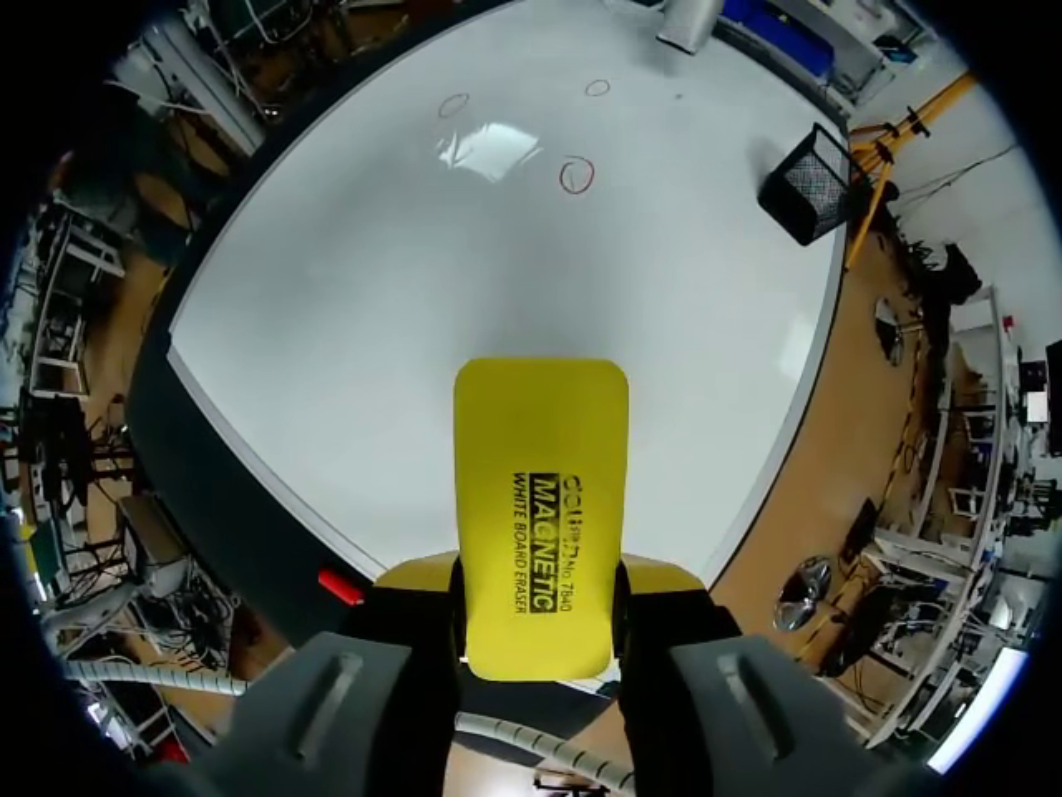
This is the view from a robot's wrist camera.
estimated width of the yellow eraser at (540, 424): 4.5 cm
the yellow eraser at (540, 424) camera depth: 9.2 cm
